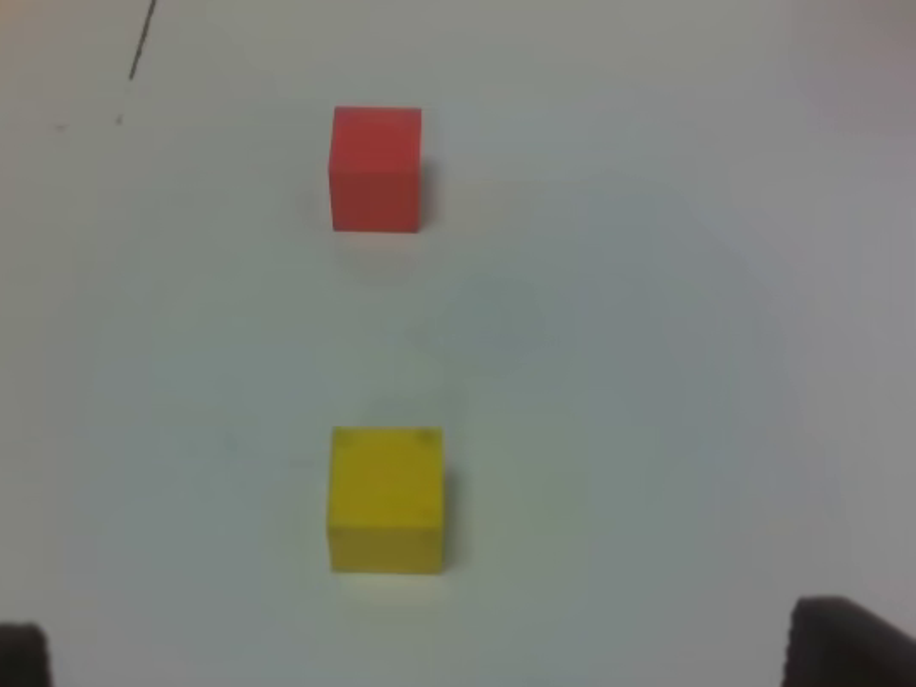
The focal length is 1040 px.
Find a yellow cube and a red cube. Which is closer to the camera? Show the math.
Yellow cube: pixel (386, 498), depth ≈ 35.3 cm
Red cube: pixel (374, 169), depth ≈ 44.7 cm
Depths: 35.3 < 44.7
Answer: yellow cube
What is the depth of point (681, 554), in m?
0.38
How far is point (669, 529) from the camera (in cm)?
38.8
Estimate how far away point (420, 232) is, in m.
0.48
